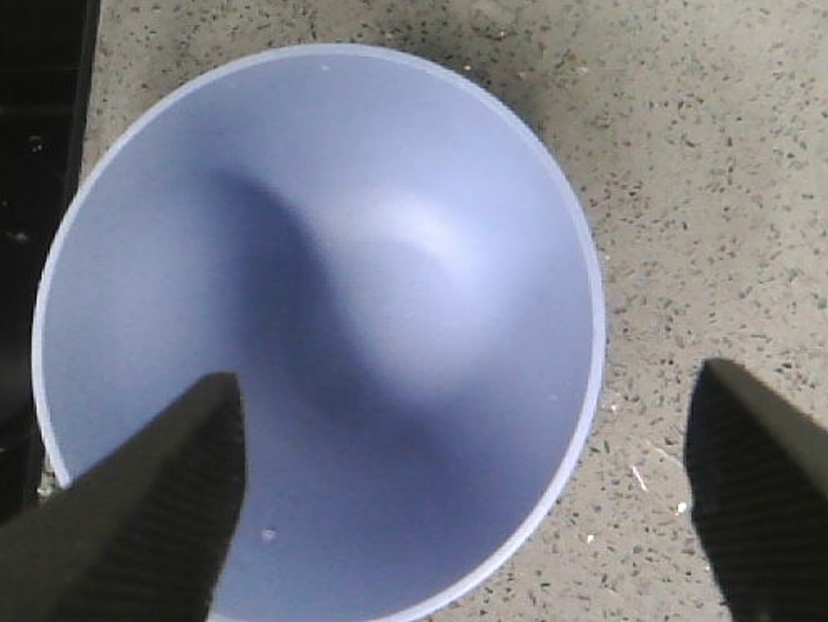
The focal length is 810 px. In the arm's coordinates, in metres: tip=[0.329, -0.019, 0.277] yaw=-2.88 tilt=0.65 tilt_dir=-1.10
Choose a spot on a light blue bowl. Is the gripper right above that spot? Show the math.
Light blue bowl: at (327, 222)
Spot straight below the gripper: (536, 427)
Error right in the picture ≈ -0.070 m
Error up in the picture ≈ 0.070 m
Picture right, in the arm's axes = (cos(yaw), sin(yaw)) = (cos(-2.88), sin(-2.88)) = (-0.966, -0.259)
Picture up, in the arm's axes = (-sin(yaw), cos(yaw)) = (0.259, -0.966)
Move = error right × picture right + error up × picture up = -0.070 × (-0.966, -0.259) + 0.070 × (0.259, -0.966) = (0.086, -0.049) m
Target = tip + move = (0.329, -0.019) + (0.086, -0.049) = (0.415, -0.068) m
Length of the move = √(0.086² + (-0.049)²) = 0.099 m
Lined up (within 0.02 m)? 0.099 ≥ 0.02, so no
